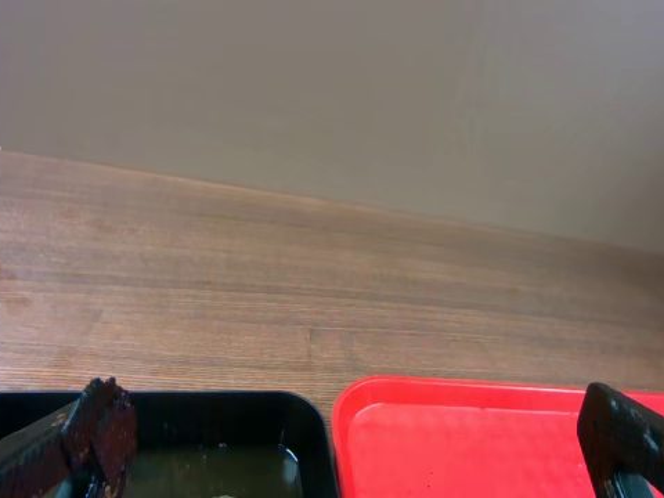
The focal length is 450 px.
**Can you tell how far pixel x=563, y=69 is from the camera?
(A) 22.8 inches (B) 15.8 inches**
A

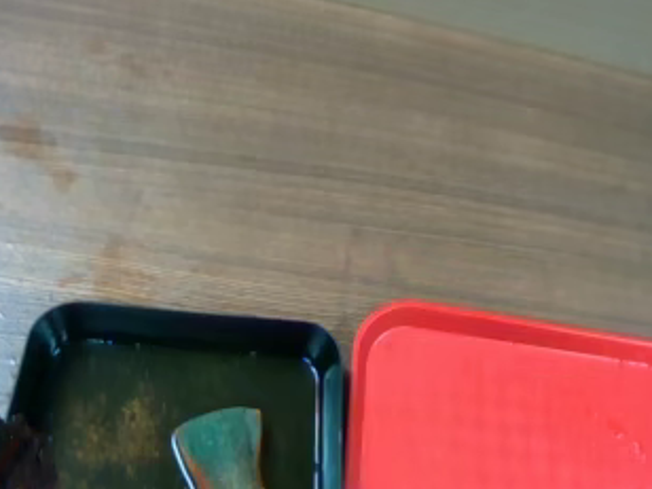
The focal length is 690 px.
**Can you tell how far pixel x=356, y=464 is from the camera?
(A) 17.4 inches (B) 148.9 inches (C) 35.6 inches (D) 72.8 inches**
A

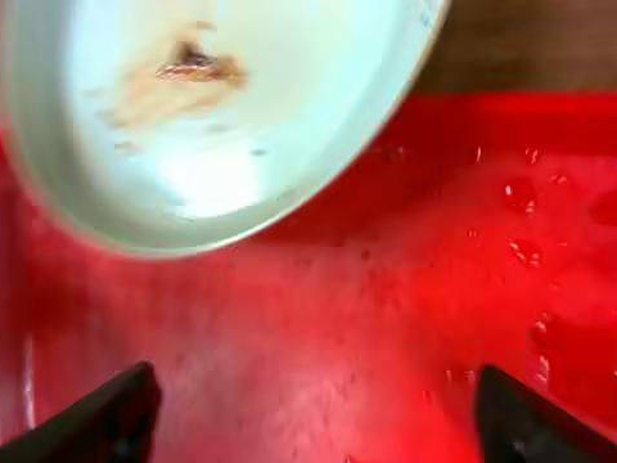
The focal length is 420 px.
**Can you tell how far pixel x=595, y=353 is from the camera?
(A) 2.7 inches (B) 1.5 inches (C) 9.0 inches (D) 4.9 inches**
D

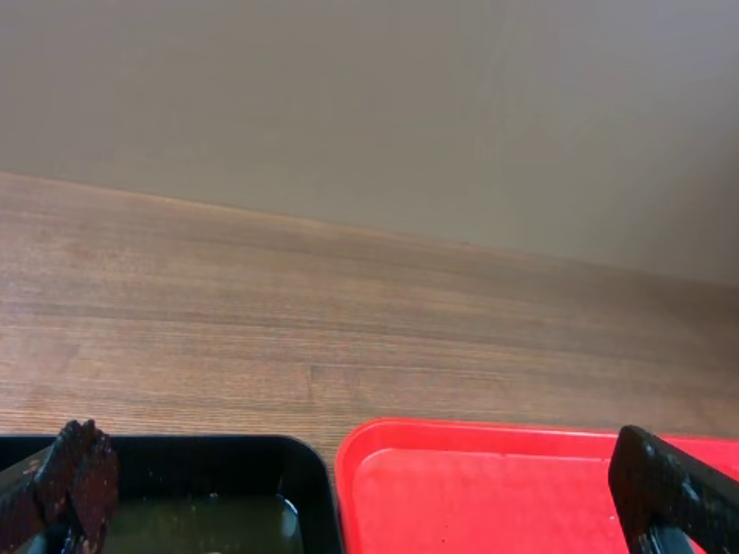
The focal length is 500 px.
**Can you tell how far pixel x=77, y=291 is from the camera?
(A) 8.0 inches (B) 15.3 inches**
B

